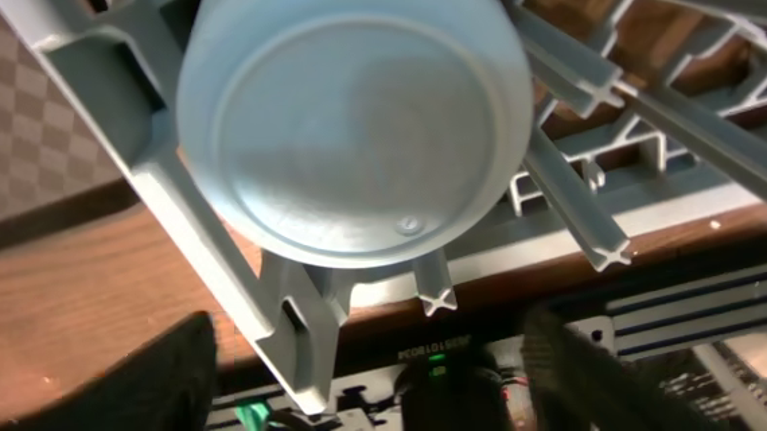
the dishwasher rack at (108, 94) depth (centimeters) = 10.3
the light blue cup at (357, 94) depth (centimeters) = 6.8
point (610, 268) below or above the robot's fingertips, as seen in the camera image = above
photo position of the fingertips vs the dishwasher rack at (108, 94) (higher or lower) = lower
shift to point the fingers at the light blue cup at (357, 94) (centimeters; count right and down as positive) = (0.0, -5.6)
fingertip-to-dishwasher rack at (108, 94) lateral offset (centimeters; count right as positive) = -5.9
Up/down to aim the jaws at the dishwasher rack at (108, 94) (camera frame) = up
